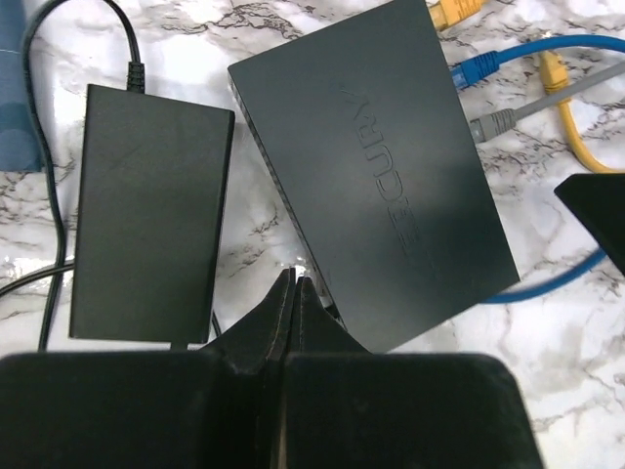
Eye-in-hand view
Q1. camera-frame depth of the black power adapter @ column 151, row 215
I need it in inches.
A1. ~6.3 inches

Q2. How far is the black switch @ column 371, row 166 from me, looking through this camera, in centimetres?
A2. ~18.4 centimetres

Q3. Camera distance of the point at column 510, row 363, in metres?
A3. ~0.265 metres

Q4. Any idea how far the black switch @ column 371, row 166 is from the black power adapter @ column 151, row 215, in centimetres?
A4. ~10.2 centimetres

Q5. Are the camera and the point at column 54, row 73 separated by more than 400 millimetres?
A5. no

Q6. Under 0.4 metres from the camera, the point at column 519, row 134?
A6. yes

